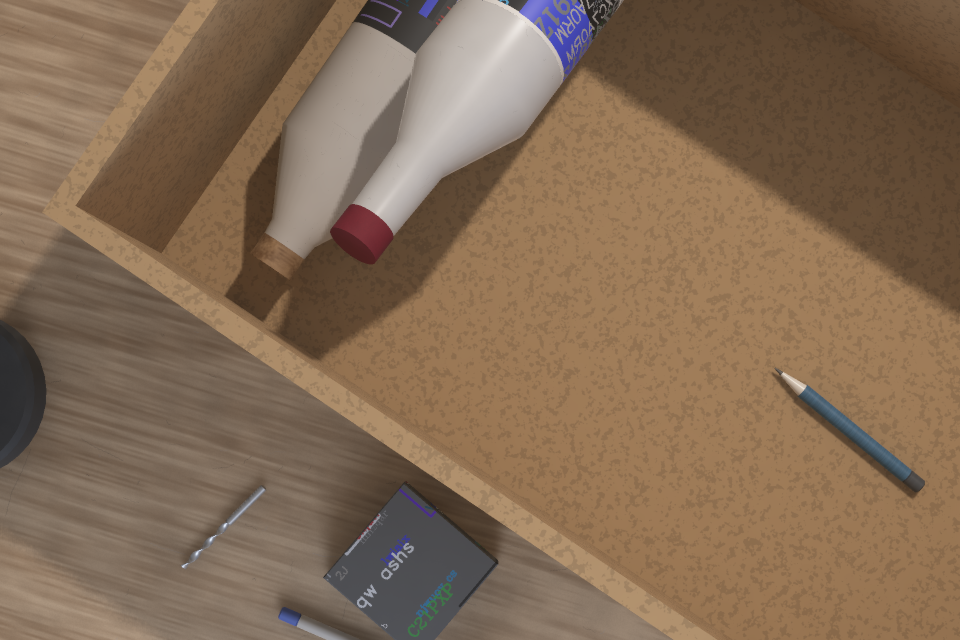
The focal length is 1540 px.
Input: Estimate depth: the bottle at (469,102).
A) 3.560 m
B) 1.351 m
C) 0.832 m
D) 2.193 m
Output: C)
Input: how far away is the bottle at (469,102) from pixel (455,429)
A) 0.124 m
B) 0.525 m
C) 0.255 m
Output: C)
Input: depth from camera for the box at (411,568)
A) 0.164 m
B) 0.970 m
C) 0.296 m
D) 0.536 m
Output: B)
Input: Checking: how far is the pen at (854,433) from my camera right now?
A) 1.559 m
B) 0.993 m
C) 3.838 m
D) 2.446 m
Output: B)
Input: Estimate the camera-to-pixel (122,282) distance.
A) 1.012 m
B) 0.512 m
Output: A)
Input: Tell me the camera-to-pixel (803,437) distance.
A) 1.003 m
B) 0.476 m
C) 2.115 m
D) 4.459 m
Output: A)
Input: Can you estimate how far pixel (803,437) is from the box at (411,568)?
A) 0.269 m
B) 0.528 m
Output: A)
